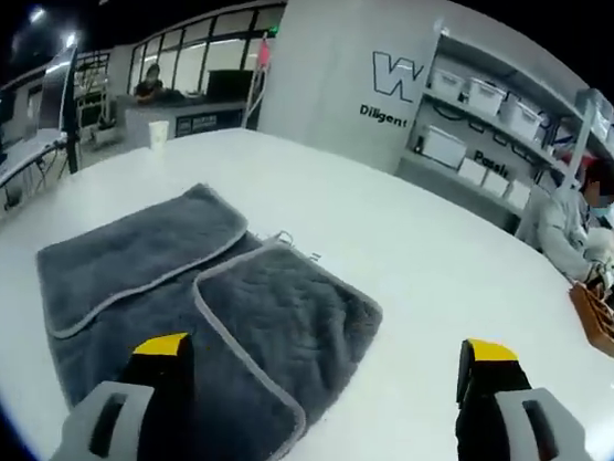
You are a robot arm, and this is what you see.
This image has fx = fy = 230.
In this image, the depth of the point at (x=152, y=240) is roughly 26 centimetres.
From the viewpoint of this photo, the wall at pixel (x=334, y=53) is 196 centimetres away.
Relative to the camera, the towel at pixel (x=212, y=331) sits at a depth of 18 centimetres.
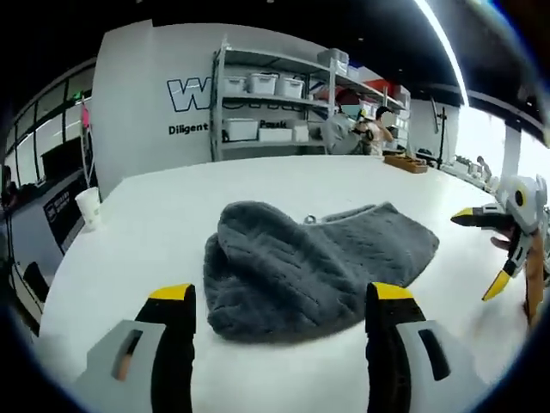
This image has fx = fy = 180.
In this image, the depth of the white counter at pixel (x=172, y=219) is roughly 33 centimetres.
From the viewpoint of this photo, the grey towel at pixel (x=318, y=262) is 19 centimetres away.
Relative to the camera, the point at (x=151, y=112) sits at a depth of 165 centimetres.
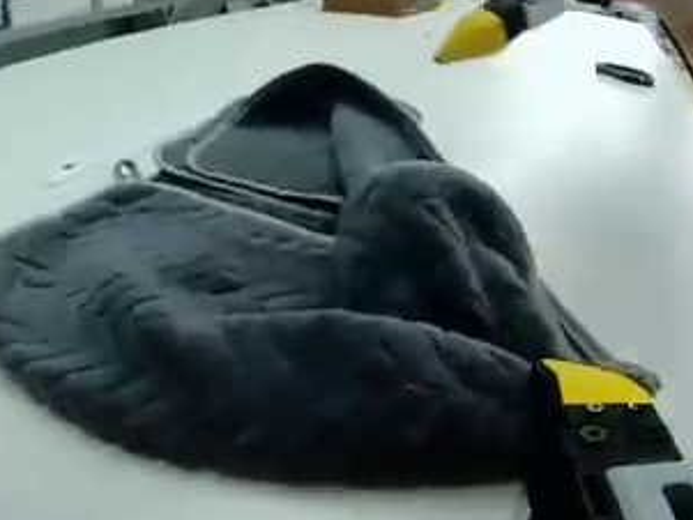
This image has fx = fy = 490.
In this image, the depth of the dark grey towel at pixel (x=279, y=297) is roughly 24 centimetres.
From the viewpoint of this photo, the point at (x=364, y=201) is 24 centimetres away.
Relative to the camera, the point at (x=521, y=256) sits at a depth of 22 centimetres.
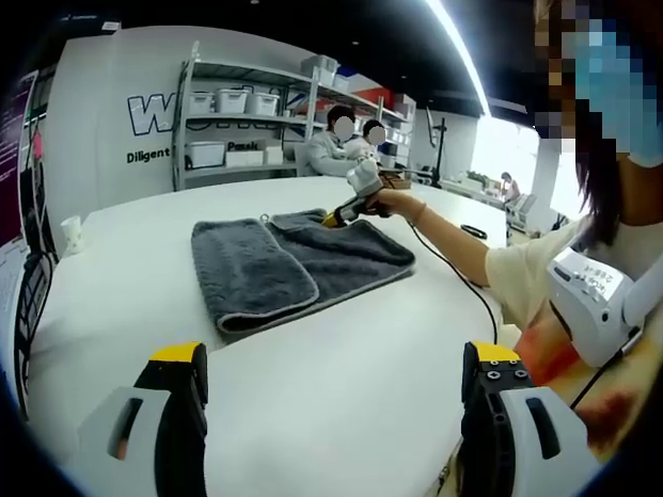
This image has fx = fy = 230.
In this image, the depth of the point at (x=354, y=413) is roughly 17 centimetres.
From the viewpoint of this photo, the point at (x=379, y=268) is 41 centimetres away.
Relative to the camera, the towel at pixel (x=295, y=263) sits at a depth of 35 centimetres.
